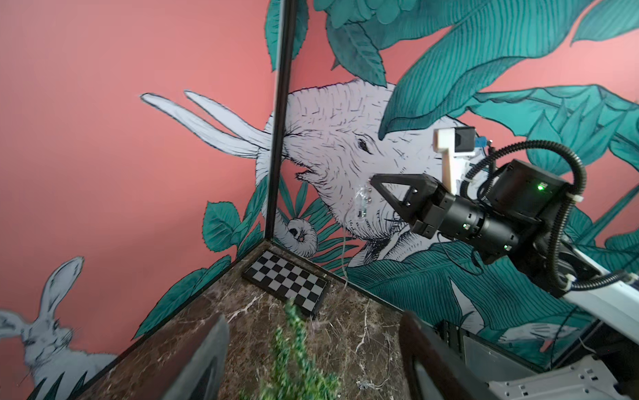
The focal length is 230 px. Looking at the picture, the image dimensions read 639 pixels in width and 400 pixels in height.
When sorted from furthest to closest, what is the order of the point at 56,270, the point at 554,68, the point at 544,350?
the point at 544,350 → the point at 554,68 → the point at 56,270

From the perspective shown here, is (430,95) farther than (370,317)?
No

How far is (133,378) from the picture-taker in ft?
1.688

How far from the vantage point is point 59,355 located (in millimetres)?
445

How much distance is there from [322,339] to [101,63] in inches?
30.13

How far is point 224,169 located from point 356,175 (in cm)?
42.2

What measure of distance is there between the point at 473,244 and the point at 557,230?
0.293 feet

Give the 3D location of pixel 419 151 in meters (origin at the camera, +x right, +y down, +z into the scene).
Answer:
(0.282, -0.129, 0.659)

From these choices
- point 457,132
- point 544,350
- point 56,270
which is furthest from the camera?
point 544,350

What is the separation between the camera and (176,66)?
47.5cm

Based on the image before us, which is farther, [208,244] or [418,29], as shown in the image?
[208,244]

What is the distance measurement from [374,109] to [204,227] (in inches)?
23.94

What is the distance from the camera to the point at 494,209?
316mm

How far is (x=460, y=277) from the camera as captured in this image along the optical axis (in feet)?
2.411

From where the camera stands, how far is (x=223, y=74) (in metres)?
0.580

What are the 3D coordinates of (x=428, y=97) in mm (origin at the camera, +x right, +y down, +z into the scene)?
(283, -252, 602)

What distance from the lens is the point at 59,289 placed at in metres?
0.413

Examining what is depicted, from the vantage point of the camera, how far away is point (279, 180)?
36.68 inches

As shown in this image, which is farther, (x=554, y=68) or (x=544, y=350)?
(x=544, y=350)

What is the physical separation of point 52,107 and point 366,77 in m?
0.659

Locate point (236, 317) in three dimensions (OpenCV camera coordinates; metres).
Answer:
(-0.248, 0.324, 0.680)

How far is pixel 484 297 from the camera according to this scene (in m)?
0.726

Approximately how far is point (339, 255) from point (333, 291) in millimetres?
138
